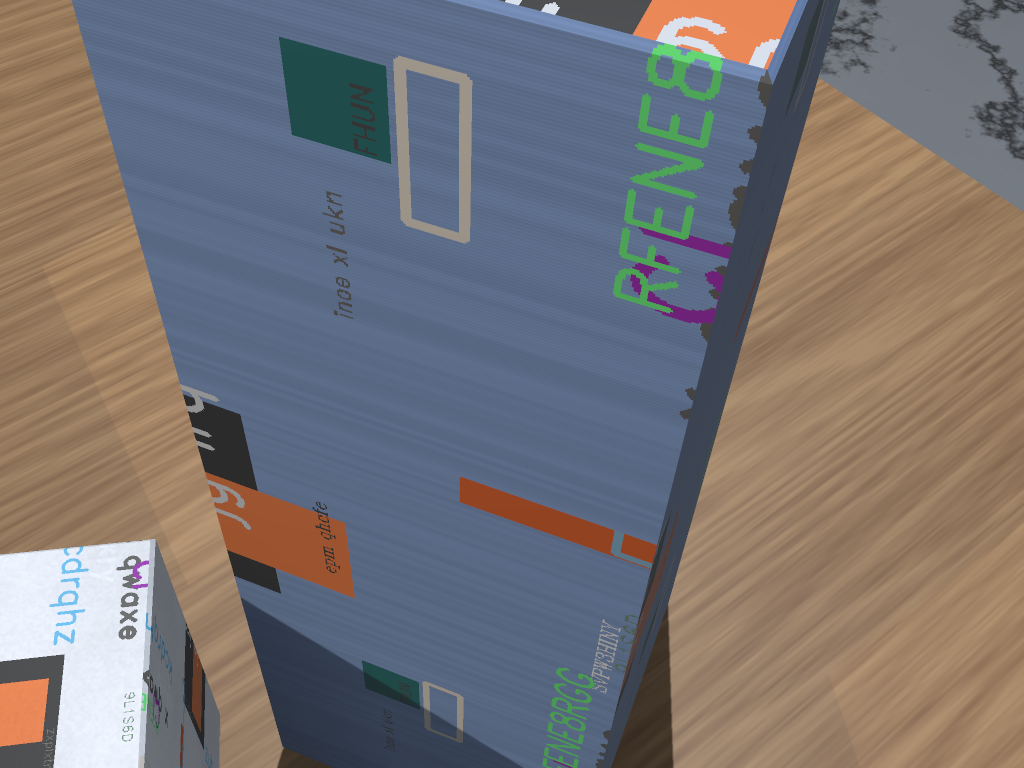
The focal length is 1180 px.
Tell me the distance between the spot at [11, 355] and the spot at [572, 623]. In centimetres, please. Tell me briefly. My estimate is 23.3 cm.
Tell me the distance from the viewpoint to the spot at [143, 573]. In centimetres, please. Tell me briefly. Its depth is about 21.4 cm.
What's the range from the camera to the spot at [846, 622] (centimetres)? Tell me briefly. It's about 30.2 cm away.
Give the depth of the spot at [11, 355] relative to the camera. In centimetres, please. Tell me briefly. Maybe 34.8 cm.
How far is the spot at [238, 518] from me, looking through this camera (centimetres)? Tell me briefly. Somewhere near 19.7 cm.
